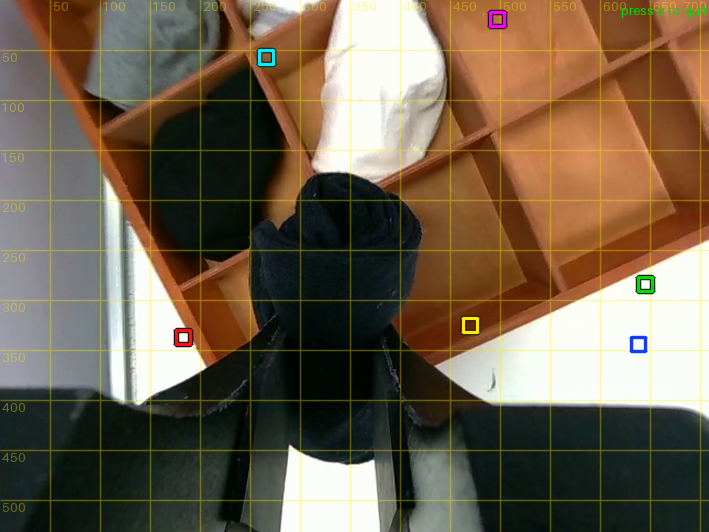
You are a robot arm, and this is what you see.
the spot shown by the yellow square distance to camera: 22.2 cm
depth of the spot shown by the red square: 26.6 cm
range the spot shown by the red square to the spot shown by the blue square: 26.9 cm
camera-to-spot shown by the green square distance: 24.2 cm
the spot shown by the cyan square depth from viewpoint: 21.3 cm
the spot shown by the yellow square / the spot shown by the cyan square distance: 16.9 cm
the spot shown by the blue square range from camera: 24.6 cm
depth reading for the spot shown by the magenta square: 23.0 cm
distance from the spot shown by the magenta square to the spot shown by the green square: 16.7 cm
